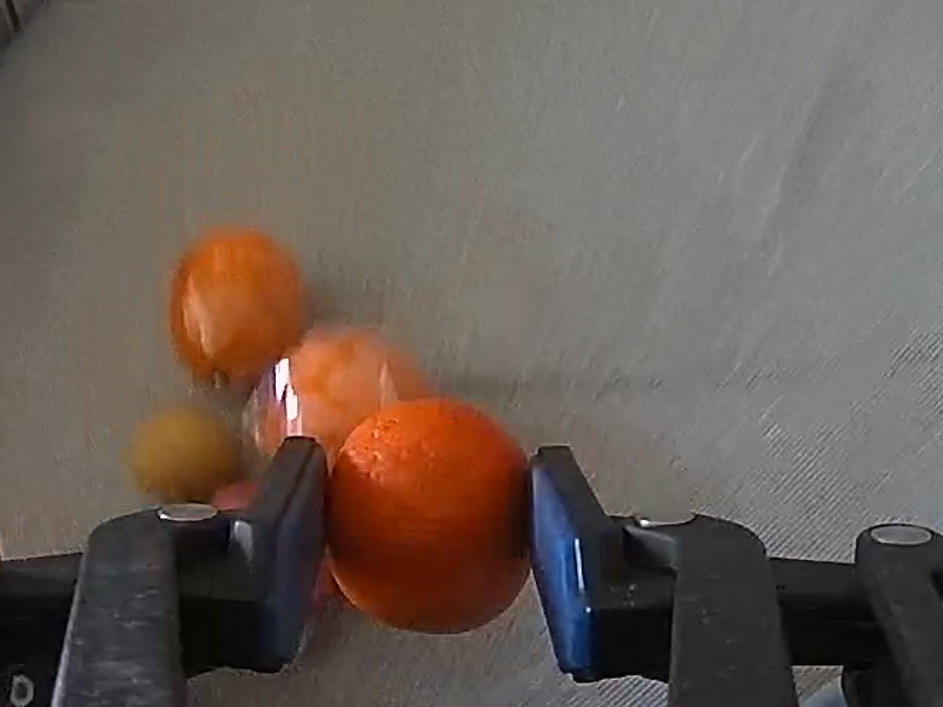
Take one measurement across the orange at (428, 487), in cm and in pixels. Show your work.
True size ~ 3.2 cm
Edge pixels: (428, 399), (428, 630)
Size in pixels = 630 - 399 = 231 px
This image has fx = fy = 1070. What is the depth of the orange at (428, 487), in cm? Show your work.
Depth = focal length * true size / size in pixels = 1070 * 3.2 / 231 = 14.8 cm
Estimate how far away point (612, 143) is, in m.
0.287
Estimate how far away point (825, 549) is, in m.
0.190
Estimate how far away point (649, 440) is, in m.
0.222
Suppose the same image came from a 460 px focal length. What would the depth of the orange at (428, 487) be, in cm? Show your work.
Depth = focal length * true size / size in pixels = 460 * 3.2 / 231 = 6.4 cm
